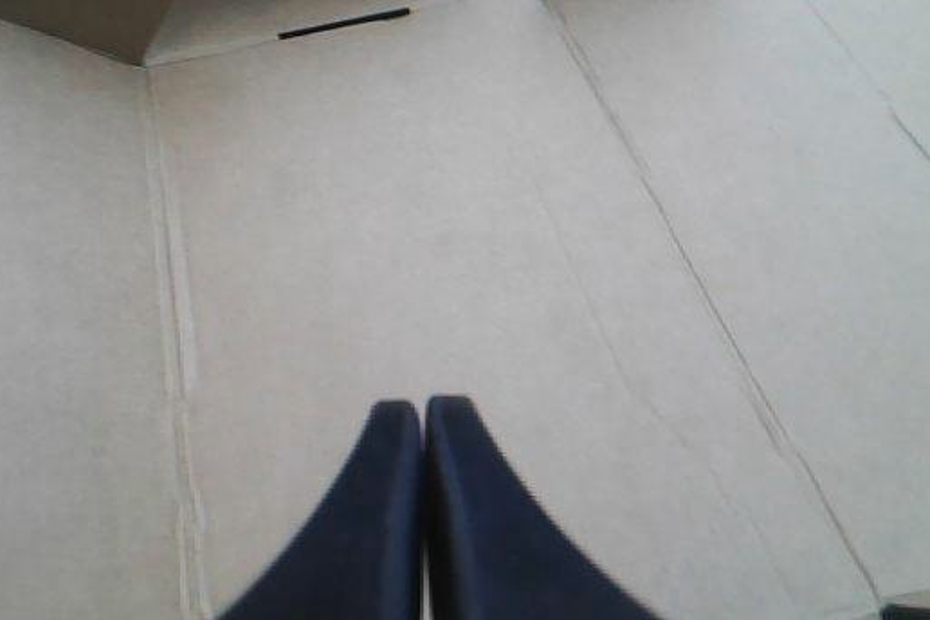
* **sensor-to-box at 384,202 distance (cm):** 34
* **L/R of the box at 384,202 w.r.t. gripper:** left
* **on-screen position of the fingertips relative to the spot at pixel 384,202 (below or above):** below
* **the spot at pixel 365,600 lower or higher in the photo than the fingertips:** lower
